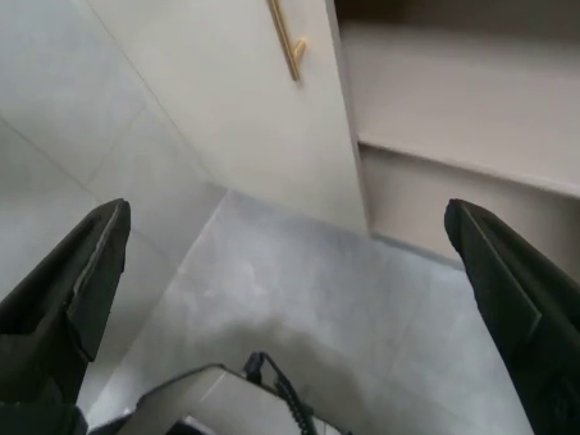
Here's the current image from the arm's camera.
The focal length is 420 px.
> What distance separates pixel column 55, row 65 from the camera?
About 23.2 inches.
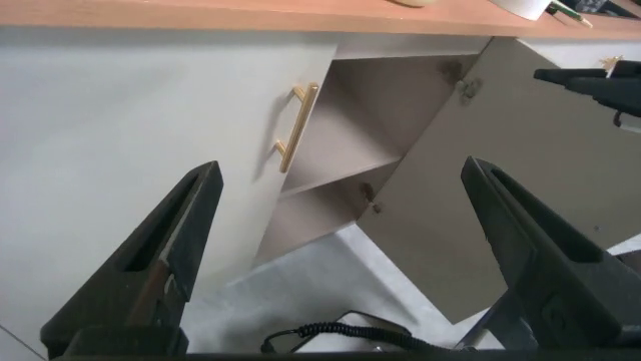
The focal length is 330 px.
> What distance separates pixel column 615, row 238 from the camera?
About 21.7 inches.
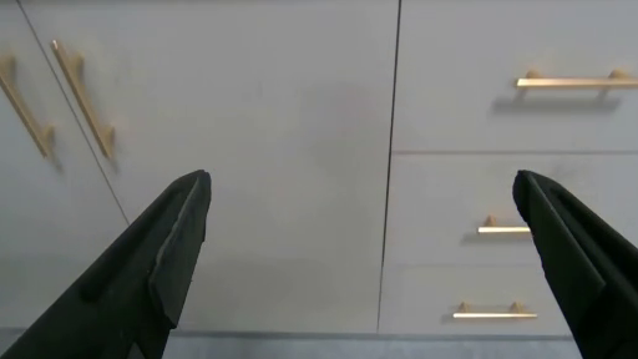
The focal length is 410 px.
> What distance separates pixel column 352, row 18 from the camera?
About 15.7 inches.
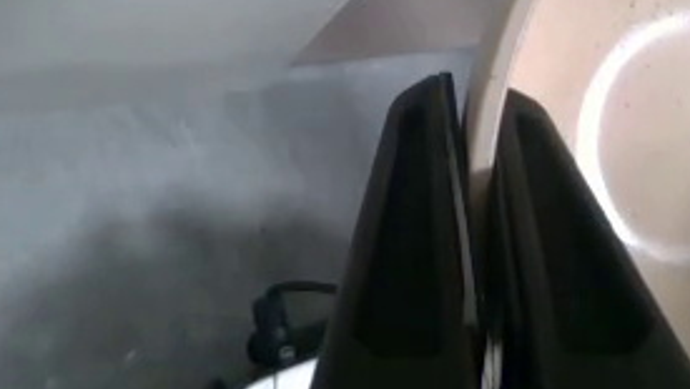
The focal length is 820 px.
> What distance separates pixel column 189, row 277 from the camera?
About 30.6 inches.
